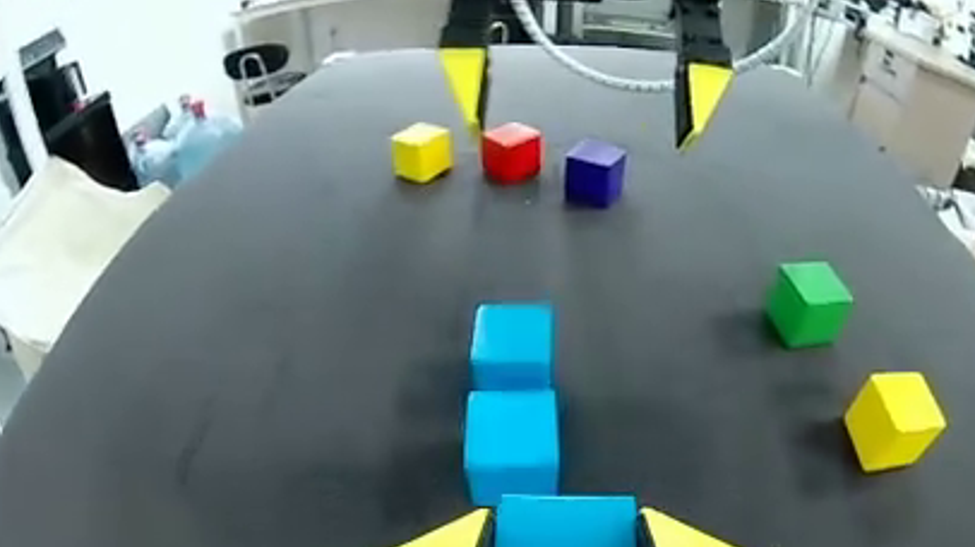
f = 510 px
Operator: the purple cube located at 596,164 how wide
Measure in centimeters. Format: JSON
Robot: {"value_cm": 3.6}
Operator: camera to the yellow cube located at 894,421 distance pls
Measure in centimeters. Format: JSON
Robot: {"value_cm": 16.5}
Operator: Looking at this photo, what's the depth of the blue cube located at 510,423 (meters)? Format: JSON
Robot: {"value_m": 0.165}
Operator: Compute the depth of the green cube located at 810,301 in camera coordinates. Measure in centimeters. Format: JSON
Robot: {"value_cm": 21.4}
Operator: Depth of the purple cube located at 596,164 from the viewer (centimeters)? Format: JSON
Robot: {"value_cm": 29.9}
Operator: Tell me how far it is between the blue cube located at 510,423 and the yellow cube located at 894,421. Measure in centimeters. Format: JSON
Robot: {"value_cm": 14.7}
